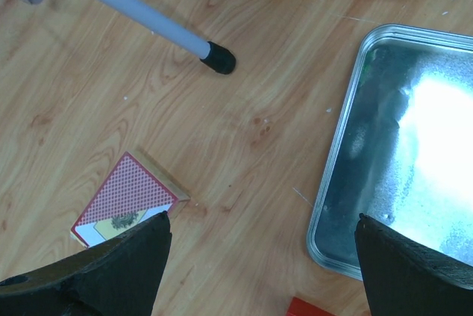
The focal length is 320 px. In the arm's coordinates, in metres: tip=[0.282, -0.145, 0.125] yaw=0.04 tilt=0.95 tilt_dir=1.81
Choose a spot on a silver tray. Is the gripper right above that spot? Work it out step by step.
Silver tray: pixel (451, 158)
Going straight down, the gripper lands at: (300, 209)
Error right in the image ≈ 0.111 m
Error up in the image ≈ 0.039 m
Image right, in the arm's axes = (cos(yaw), sin(yaw)) = (cos(0.04), sin(0.04)) = (0.999, 0.040)
Image up, in the arm's axes = (-sin(yaw), cos(yaw)) = (-0.040, 0.999)
Move = error right × image right + error up × image up = 0.111 × (0.999, 0.040) + 0.039 × (-0.040, 0.999) = (0.109, 0.043) m
Goal = tip + move = (0.282, -0.145) + (0.109, 0.043) = (0.391, -0.102) m
Distance to move = √(0.109² + 0.043²) = 0.117 m
Lined up (within 0.02 m)? 0.117 ≥ 0.02, so no
